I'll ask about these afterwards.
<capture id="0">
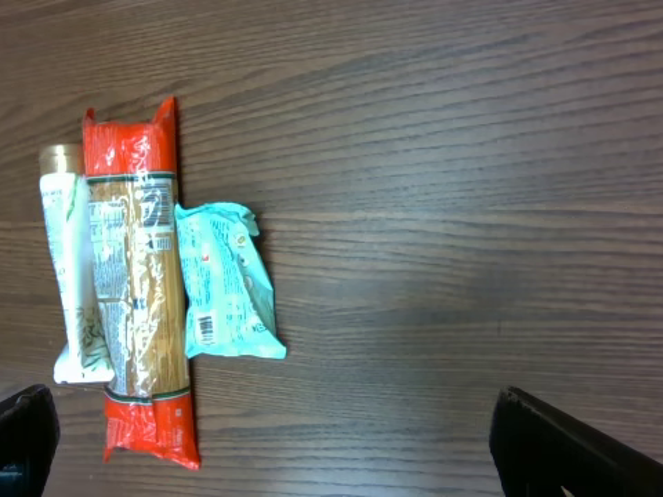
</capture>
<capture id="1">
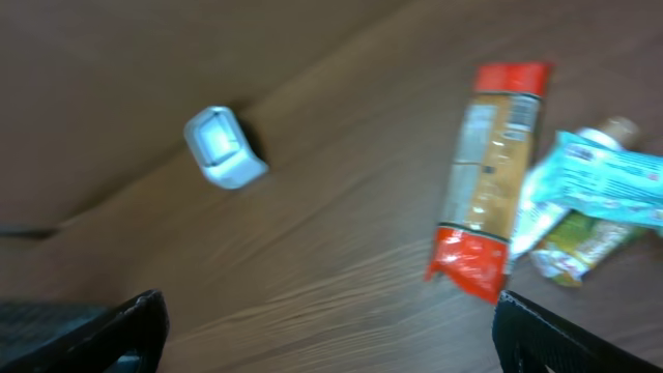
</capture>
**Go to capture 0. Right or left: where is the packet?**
left

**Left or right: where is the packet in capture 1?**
right

